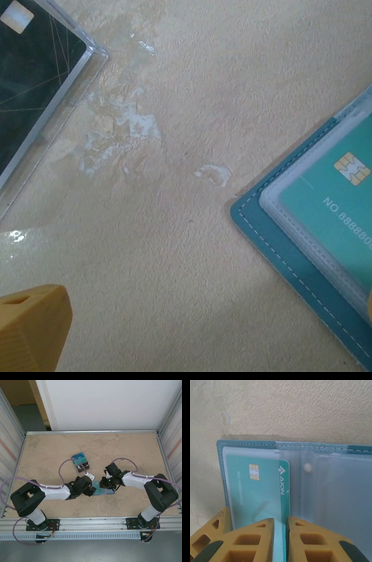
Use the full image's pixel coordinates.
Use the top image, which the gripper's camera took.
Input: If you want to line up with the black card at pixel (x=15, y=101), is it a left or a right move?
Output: Left.
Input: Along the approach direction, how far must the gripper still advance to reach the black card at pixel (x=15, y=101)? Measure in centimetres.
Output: 7 cm.
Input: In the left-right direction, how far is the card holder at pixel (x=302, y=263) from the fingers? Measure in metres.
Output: 0.03 m right.
